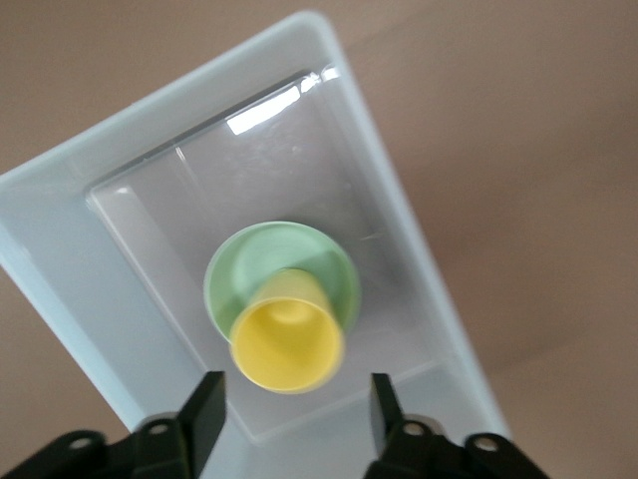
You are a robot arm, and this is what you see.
Up or down relative to the camera picture to get the arm pointing at the bowl located at (270, 253)? Reply in plain English. -> It's up.
Could you estimate how far the cup located at (286, 343) is from the fingertips of the gripper? Reply in plain English. -> It's 0.152 m.
How far laterally do the gripper fingers have to travel to be aligned with the bowl located at (270, 253)? Reply in plain English. -> Best guess: 0.037 m left.
From the camera, how far is the bowl located at (270, 253)? Reply in plain English. -> Looks like 0.354 m.
